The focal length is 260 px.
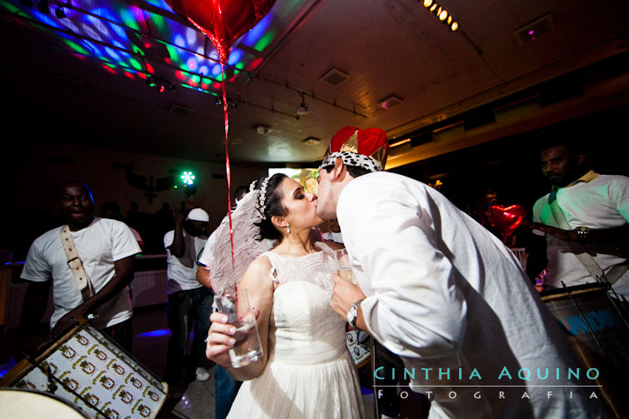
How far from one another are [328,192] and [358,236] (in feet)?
1.88

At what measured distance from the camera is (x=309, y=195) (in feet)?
6.31

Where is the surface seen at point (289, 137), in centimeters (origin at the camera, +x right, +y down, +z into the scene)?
(-92, -263, 962)

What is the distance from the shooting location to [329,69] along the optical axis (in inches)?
226

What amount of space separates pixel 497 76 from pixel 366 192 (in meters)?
7.46

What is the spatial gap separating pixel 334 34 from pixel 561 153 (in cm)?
394

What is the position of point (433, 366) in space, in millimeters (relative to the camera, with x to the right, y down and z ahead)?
(407, 537, 893)

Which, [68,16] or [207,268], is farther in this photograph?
[68,16]

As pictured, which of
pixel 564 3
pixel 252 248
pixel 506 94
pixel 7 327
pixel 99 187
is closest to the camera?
pixel 252 248

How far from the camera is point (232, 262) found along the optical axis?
219 cm

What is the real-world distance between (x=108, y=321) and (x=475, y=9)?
6.68m

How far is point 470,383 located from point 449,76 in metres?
6.94

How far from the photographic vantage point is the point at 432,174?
10328 mm

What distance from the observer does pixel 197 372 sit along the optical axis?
12.3 ft

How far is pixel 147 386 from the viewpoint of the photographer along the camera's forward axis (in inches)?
82.6

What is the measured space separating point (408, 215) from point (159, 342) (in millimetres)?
6046

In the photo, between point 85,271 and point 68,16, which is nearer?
point 85,271

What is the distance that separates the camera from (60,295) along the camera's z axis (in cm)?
251

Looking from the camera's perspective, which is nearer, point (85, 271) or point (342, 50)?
point (85, 271)

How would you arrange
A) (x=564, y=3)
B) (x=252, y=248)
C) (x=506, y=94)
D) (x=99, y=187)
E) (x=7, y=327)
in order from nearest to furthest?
(x=252, y=248), (x=564, y=3), (x=7, y=327), (x=506, y=94), (x=99, y=187)

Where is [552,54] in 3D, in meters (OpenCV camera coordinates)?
(5.02, -3.27, 5.52)

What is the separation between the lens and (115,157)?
10.4m

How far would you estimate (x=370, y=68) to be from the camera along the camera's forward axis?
18.9 feet
